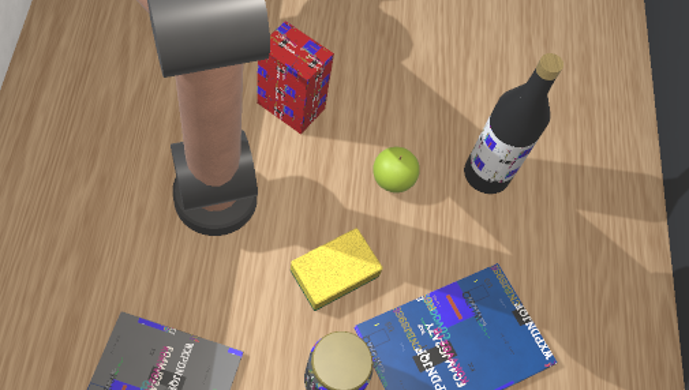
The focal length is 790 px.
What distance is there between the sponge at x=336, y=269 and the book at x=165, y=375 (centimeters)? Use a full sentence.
The distance from the sponge at x=336, y=269 to the book at x=165, y=375 is 28.1 cm.
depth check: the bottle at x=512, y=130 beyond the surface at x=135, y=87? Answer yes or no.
No.
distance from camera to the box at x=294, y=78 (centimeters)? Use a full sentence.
Looking through the camera, the box at x=294, y=78 is about 115.7 cm away.
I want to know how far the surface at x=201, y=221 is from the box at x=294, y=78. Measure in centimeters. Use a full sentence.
The direct distance between the surface at x=201, y=221 and the box at x=294, y=78 works out to 25.1 cm.
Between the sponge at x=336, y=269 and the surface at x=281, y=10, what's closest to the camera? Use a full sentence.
Looking at the sponge at x=336, y=269 and the surface at x=281, y=10, what sits nearer the lens is the sponge at x=336, y=269.
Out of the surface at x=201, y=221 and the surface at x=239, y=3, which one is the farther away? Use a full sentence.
Of the surface at x=201, y=221 and the surface at x=239, y=3, the one farther from the camera is the surface at x=201, y=221.
